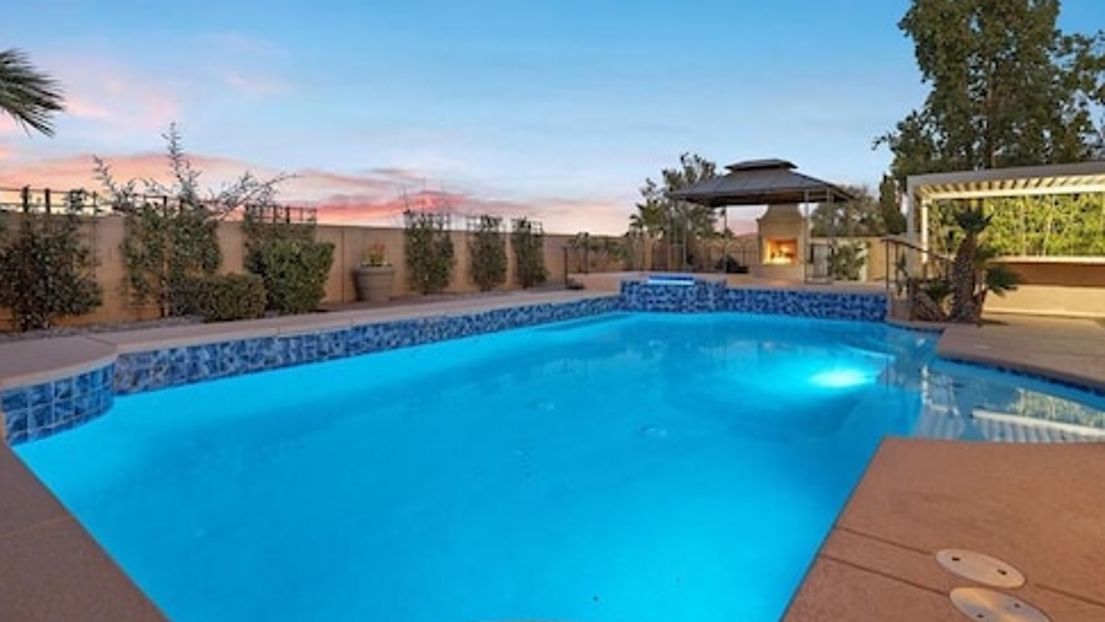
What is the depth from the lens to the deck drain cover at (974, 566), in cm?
208.6
